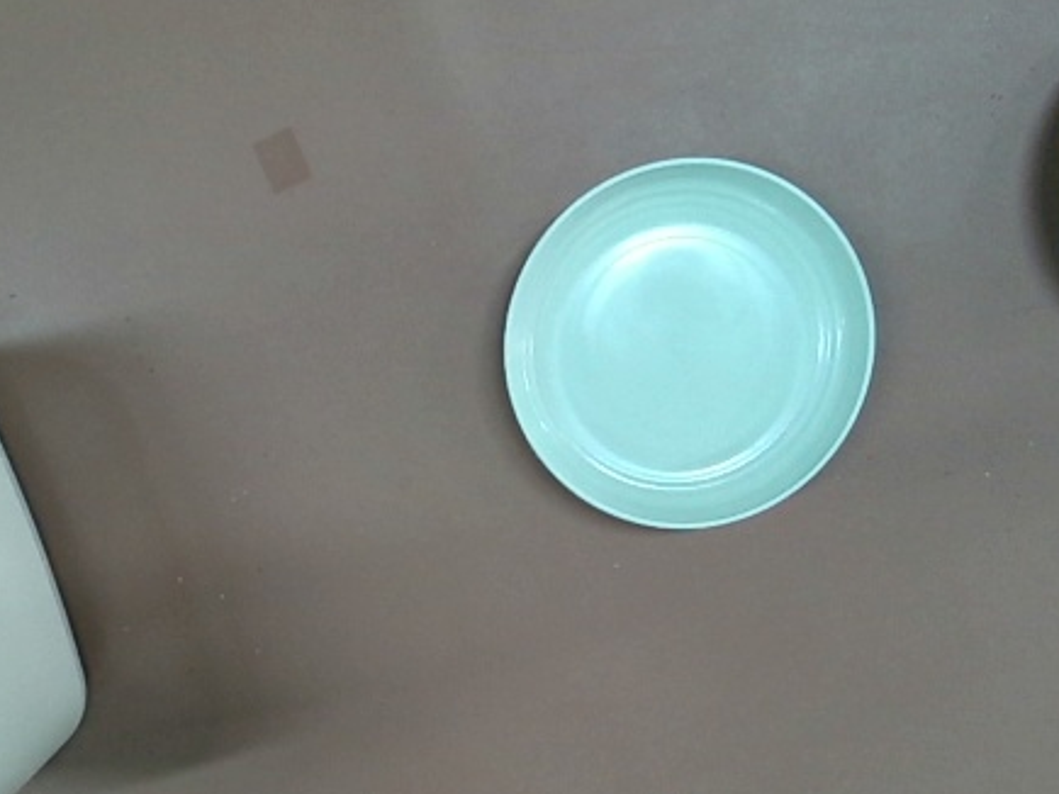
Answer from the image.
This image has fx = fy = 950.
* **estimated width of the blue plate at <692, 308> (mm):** 201
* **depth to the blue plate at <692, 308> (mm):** 524
